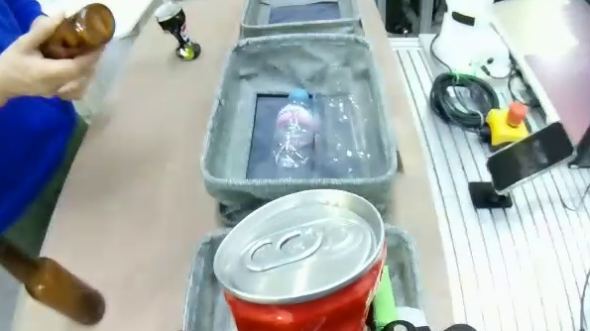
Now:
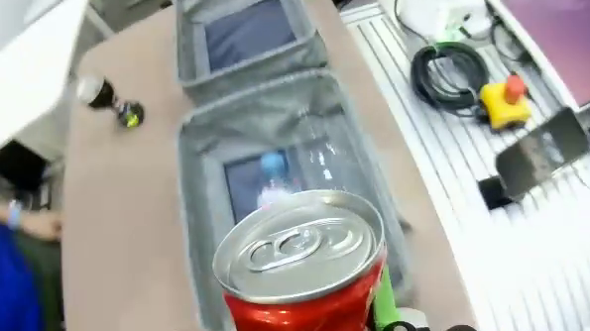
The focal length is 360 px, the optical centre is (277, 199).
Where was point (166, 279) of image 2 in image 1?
[174, 168]
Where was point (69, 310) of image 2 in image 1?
[71, 182]
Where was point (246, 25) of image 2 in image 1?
[305, 13]
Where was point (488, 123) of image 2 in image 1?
[489, 141]
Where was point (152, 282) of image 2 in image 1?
[160, 169]
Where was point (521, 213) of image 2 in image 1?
[504, 218]
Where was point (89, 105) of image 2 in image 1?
[161, 24]
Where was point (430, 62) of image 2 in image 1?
[450, 88]
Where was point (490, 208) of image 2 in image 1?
[477, 207]
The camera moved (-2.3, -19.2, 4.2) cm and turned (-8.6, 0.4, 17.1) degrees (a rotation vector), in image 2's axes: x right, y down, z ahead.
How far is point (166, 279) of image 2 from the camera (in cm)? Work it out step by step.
Match in image 1: (174, 168)
Lens distortion: too large to triangulate
Depth by eye ≈ 48.9 cm
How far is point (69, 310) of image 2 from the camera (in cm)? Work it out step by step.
Match in image 1: (71, 182)
Lens distortion: too large to triangulate
Depth by eye ≈ 52.0 cm
